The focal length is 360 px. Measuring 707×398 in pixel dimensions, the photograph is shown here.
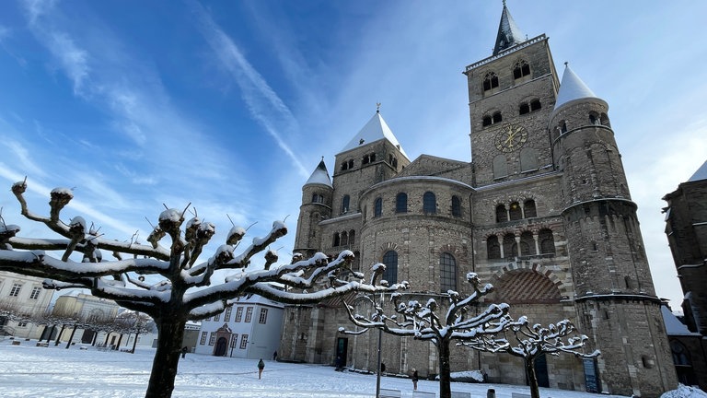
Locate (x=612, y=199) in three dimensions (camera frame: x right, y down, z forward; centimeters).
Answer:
(1537, 3, 2155)

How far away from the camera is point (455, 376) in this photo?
22.4 m

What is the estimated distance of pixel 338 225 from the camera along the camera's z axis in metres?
35.8

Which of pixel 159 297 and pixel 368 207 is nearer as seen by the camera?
pixel 159 297

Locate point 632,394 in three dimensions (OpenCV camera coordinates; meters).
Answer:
(13.86, 9.70, 18.02)

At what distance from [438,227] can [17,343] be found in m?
40.5

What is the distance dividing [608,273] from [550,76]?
719 inches

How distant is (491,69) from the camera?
35844 mm

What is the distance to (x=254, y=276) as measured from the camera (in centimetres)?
725

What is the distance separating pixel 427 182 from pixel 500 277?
8.45m

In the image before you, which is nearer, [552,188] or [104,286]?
[104,286]

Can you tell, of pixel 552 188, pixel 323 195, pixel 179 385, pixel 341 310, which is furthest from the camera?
pixel 323 195

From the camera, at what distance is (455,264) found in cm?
2564

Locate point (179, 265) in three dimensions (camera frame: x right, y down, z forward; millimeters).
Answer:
(-3296, 1261, 6863)

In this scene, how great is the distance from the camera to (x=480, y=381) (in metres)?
22.3

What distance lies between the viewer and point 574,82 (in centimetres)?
2761

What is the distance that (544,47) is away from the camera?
3297cm

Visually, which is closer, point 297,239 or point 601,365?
point 601,365

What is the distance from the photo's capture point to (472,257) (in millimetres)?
26312

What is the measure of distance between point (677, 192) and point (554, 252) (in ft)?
55.0

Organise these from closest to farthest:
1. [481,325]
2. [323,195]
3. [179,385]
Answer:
[481,325]
[179,385]
[323,195]

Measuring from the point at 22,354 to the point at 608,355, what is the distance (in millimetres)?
36368

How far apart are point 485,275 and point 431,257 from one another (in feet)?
13.5
